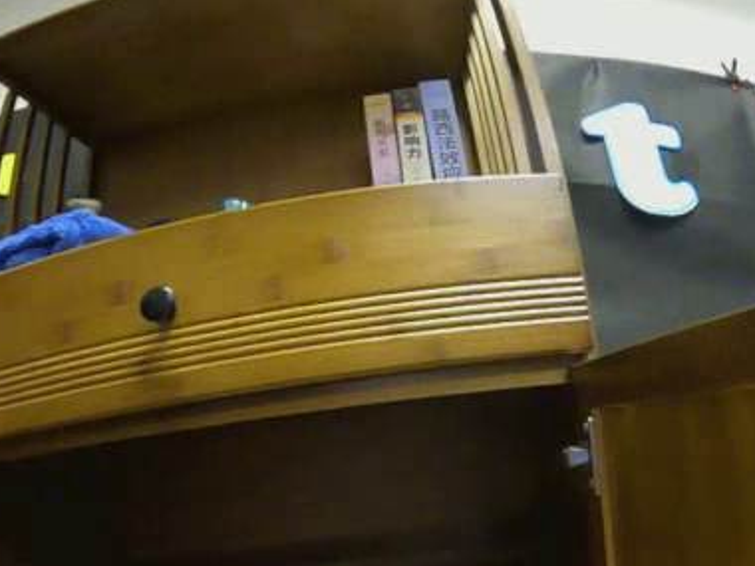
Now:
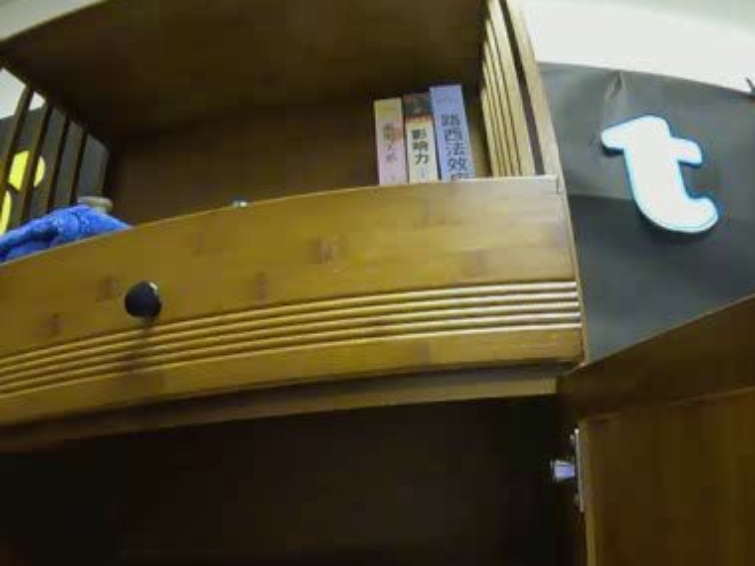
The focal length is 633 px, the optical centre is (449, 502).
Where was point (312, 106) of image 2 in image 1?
[298, 103]
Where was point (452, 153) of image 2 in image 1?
[443, 148]
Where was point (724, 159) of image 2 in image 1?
[701, 143]
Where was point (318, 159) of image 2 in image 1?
[307, 156]
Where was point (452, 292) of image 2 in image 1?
[463, 289]
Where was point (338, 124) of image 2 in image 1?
[326, 120]
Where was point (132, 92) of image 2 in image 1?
[115, 93]
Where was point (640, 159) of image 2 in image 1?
[620, 145]
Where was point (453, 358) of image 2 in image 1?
[466, 353]
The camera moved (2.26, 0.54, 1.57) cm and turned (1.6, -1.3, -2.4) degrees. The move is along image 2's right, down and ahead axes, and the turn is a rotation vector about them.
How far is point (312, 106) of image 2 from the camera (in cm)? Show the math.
Same point in image 1: (298, 103)
Lens distortion: too large to triangulate
Depth by eye ~ 74.0 cm
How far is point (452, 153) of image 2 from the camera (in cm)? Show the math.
Same point in image 1: (443, 148)
Lens distortion: too large to triangulate
Depth by eye ~ 59.5 cm
